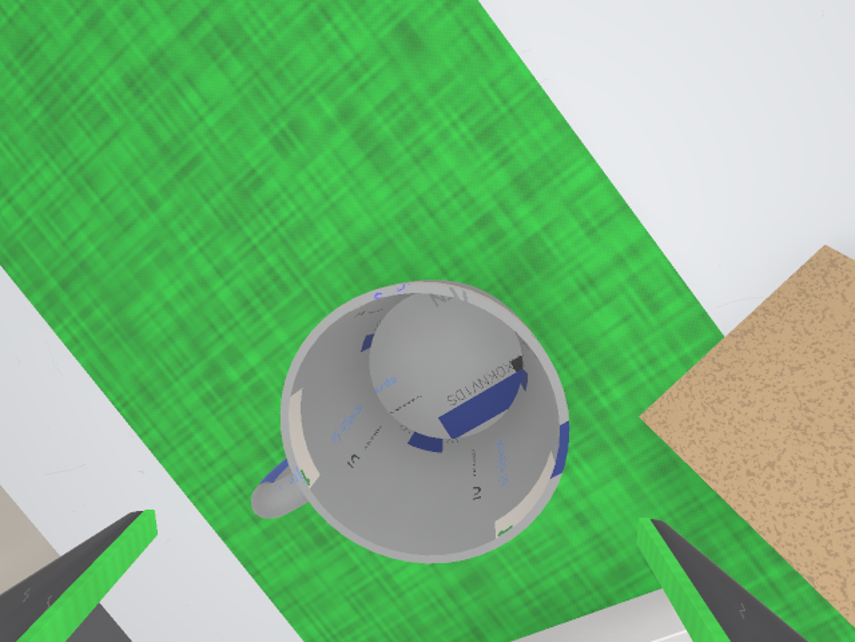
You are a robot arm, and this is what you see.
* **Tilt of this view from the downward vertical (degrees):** 11°
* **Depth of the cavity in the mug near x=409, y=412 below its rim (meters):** 0.070 metres
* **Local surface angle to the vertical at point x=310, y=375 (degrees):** 2°
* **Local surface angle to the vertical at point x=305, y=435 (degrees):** 2°
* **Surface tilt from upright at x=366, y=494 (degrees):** 3°
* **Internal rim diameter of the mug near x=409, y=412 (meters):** 0.070 metres
